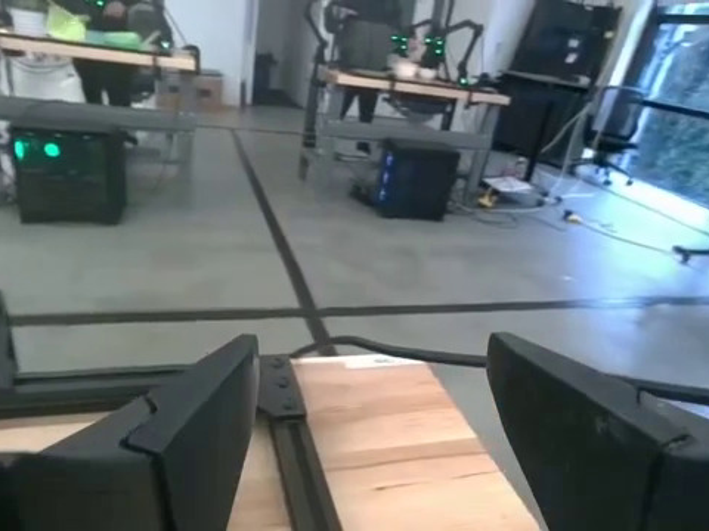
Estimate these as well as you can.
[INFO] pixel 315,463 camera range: 26.5 centimetres
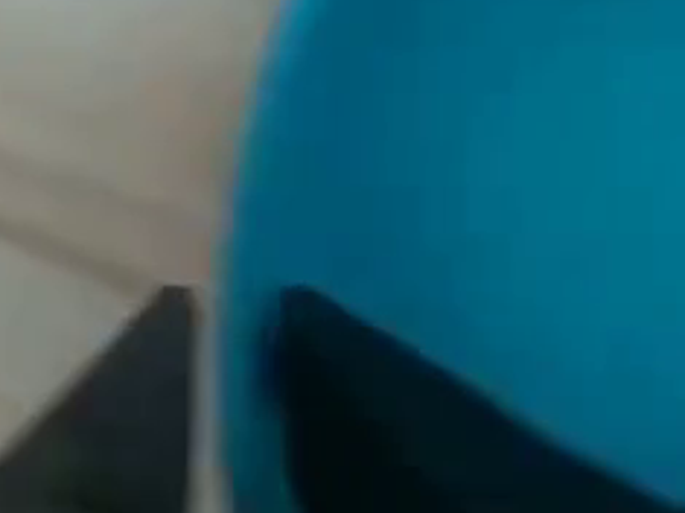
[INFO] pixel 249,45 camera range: 14.3 centimetres
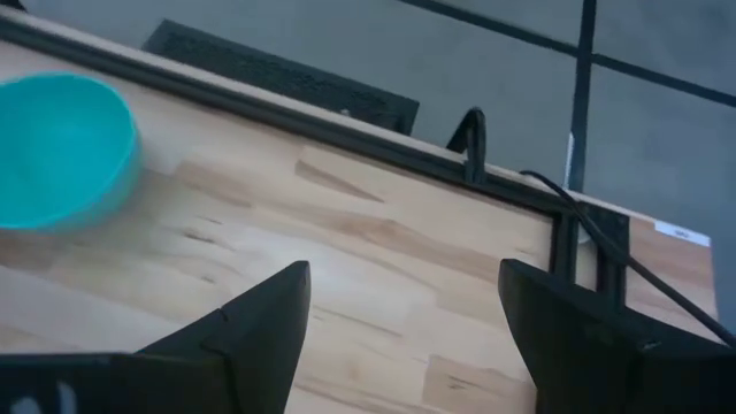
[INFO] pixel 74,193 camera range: 36.6 centimetres
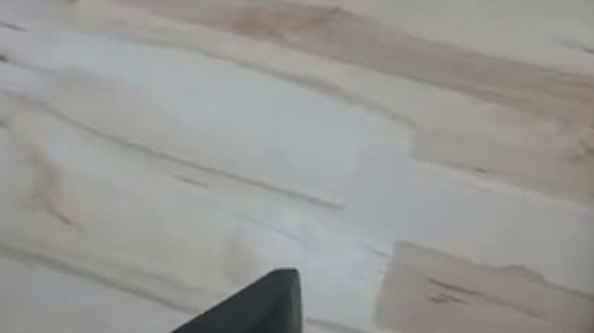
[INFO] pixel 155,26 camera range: 40.4 centimetres
